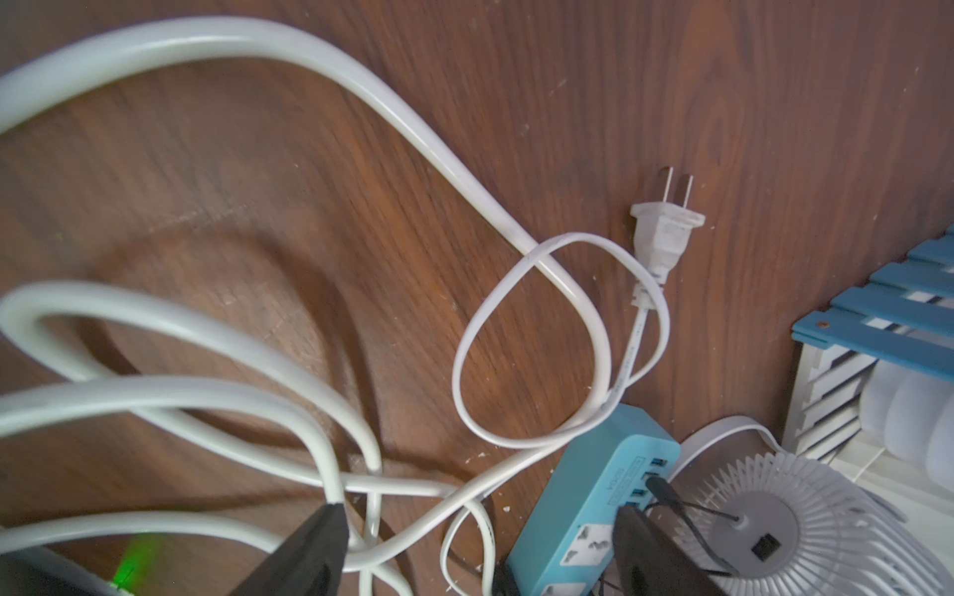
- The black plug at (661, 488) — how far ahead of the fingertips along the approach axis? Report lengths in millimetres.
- 71 mm
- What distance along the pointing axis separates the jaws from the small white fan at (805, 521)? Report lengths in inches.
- 2.5 in
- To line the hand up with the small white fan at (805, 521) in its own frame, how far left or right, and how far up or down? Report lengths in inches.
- 7.9 in to the right, 4.4 in down
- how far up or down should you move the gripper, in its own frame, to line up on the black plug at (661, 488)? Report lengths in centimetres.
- 9.3 cm down
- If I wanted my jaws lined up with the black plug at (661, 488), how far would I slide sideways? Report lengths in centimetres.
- 11.2 cm to the right
